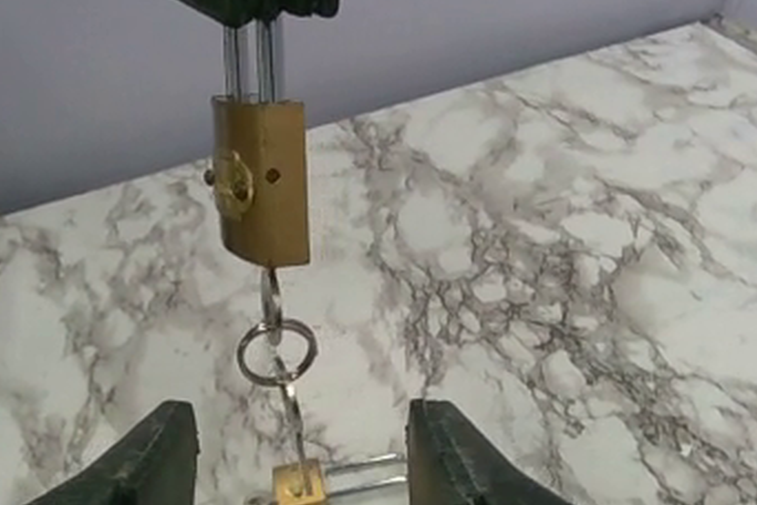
**How far does the brass padlock @ (262, 178) sit to either side of the jaws in inches?**
Left by 0.2 inches

**Range to the brass padlock @ (262, 178) in inches?**
5.3 inches

